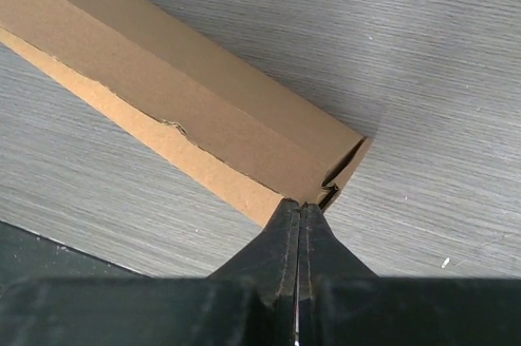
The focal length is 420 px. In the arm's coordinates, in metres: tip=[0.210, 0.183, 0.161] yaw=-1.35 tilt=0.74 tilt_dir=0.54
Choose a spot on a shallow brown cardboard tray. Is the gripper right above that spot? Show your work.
Shallow brown cardboard tray: at (257, 145)
Spot straight below the gripper: (357, 154)
Gap right in the picture ≈ -0.021 m
Gap up in the picture ≈ 0.021 m
Picture right, in the arm's axes = (cos(yaw), sin(yaw)) = (cos(-1.35), sin(-1.35)) = (0.219, -0.976)
Picture up, in the arm's axes = (-sin(yaw), cos(yaw)) = (0.976, 0.219)
Move = gap right × picture right + gap up × picture up = -0.021 × (0.219, -0.976) + 0.021 × (0.976, 0.219) = (0.016, 0.025) m
Target = tip + move = (0.210, 0.183) + (0.016, 0.025) = (0.226, 0.208) m
Length of the move = √(0.016² + 0.025²) = 0.030 m
Lined up (within 0.02 m)? 0.030 ≥ 0.02, so no
